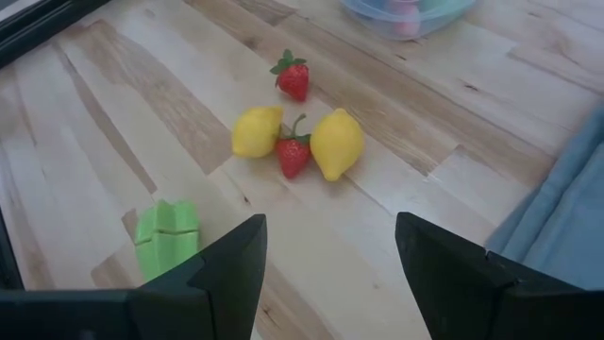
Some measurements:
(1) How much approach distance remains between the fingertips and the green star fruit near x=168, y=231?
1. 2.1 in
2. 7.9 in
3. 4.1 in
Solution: 3.
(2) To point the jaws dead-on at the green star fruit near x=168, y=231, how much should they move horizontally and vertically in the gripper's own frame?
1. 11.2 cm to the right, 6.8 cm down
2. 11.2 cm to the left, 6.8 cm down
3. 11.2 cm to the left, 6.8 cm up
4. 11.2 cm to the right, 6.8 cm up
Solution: 2.
